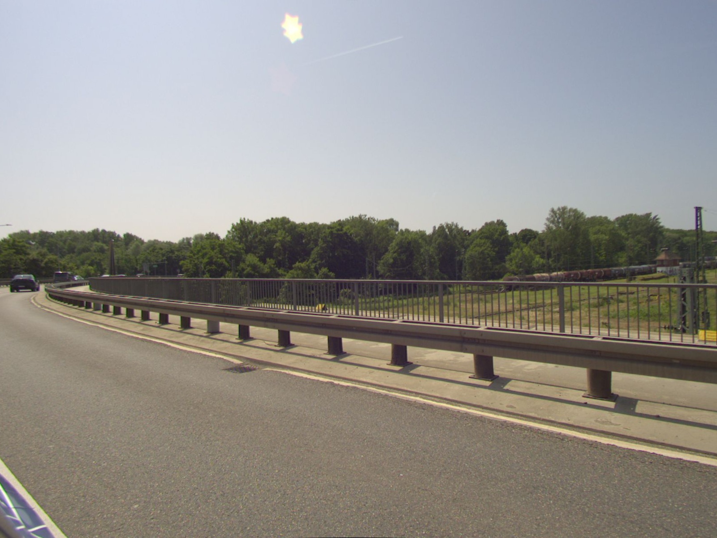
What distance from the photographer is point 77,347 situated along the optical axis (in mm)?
9302

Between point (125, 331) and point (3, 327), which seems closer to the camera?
point (125, 331)

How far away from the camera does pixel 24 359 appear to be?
7976 mm

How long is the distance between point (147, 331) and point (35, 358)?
3.26 meters

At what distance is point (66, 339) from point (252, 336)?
4.89m

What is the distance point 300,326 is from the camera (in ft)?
24.3

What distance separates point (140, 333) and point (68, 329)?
10.3ft

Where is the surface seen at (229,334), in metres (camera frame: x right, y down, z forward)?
(-2.87, 1.40, 9.87)

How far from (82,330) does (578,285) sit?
1274 centimetres

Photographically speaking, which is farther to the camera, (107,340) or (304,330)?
(107,340)

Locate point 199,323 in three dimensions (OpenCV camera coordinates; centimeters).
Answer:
(-426, 142, 1190)

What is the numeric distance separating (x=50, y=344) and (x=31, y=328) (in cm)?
377

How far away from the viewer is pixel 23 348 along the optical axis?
31.3 ft

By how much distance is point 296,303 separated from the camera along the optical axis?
474 inches

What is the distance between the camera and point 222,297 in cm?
1528

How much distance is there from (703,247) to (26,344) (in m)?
59.0

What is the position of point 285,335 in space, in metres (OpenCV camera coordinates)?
(-1.57, 1.37, 9.51)

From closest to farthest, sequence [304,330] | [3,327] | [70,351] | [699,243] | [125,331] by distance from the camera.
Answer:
[304,330] → [70,351] → [125,331] → [3,327] → [699,243]

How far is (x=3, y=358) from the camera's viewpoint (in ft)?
26.9

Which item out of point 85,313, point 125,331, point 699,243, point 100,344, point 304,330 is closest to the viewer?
point 304,330

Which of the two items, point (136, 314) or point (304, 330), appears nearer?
point (304, 330)

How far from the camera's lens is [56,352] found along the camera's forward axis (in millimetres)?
8783

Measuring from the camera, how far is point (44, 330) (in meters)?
12.6
